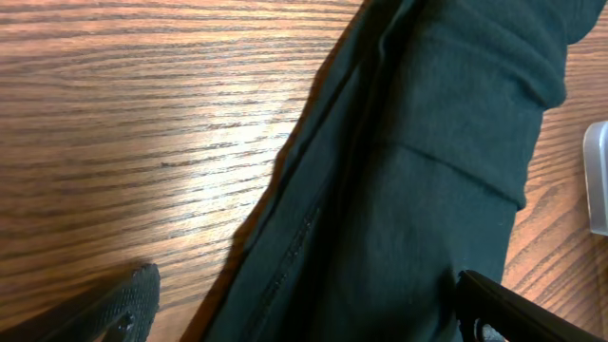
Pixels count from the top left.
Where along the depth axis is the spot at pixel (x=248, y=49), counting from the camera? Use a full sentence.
The camera is separated from the spot at pixel (x=248, y=49) by 11 centimeters.

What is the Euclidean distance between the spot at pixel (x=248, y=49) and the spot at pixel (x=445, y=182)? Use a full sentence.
From the spot at pixel (x=248, y=49) to the spot at pixel (x=445, y=182) it is 9 centimeters.

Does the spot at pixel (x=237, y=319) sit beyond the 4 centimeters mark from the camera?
yes

